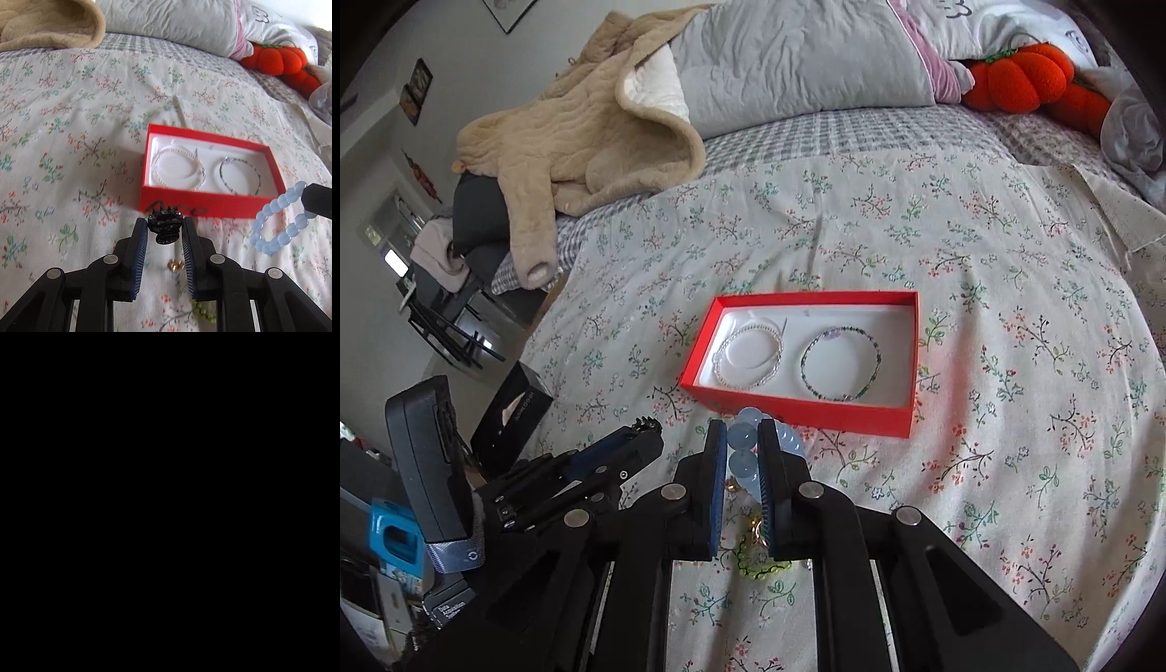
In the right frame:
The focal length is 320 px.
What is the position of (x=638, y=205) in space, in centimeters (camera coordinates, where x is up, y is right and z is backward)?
(29.1, -21.2, -57.0)

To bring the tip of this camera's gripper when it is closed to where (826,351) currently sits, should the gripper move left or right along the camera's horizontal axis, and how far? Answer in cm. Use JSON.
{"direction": "right", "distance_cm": 6.2}

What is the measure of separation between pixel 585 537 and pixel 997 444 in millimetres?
257

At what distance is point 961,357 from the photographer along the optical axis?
8.66 inches

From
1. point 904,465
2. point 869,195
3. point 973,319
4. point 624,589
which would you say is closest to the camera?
point 624,589

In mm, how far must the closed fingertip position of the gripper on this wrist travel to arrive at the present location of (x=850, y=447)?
131

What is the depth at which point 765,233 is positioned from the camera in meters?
0.44

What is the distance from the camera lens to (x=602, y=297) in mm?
497

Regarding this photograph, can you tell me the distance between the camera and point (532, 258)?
738 millimetres

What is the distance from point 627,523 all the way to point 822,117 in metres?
0.77

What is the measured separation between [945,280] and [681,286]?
1.068ft

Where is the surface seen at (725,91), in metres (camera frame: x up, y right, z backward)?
(0.610, -0.043, -0.569)

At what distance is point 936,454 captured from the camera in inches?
7.63

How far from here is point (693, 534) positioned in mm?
65

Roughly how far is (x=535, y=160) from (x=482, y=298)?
250.9 centimetres

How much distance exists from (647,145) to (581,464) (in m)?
0.79

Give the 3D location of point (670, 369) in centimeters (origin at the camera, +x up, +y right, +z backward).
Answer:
(-2.2, -7.9, -33.9)

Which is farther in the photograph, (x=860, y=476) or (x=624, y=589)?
(x=860, y=476)

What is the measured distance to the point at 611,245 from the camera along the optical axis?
0.62 metres

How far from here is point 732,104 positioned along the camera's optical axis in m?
0.58

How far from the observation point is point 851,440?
0.23 m

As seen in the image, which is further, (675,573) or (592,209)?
(592,209)

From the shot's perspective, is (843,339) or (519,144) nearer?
(843,339)

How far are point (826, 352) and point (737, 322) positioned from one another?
9.6cm

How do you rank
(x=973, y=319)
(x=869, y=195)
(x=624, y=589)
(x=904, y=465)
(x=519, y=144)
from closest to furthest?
(x=624, y=589) → (x=904, y=465) → (x=973, y=319) → (x=869, y=195) → (x=519, y=144)

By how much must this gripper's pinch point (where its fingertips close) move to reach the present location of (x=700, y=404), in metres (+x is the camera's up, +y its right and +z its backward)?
(-0.019, -0.044, -0.182)

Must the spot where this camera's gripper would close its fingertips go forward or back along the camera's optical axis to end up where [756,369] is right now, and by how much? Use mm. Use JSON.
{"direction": "forward", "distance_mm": 133}
